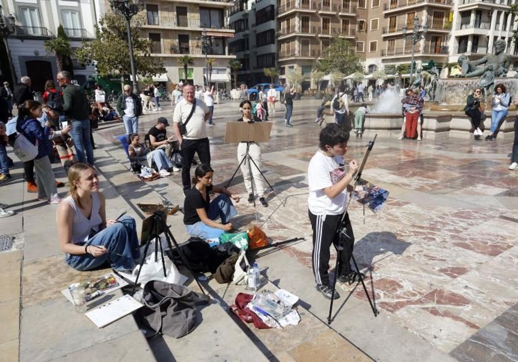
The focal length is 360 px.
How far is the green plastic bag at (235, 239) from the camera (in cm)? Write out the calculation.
Edge pixels: (219, 240), (248, 240)
Actual size ≈ 34.0 cm
Size in the image = 248 − 219 = 29 px
Depth = focal length × actual size / size in the image = 360 × 34.0 / 29 = 422.1 cm
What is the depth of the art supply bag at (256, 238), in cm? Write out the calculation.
Edge pixels: (253, 224), (253, 249)
Actual size ≈ 29.0 cm
Size in the image = 249 − 224 = 25 px
Depth = focal length × actual size / size in the image = 360 × 29.0 / 25 = 417.6 cm
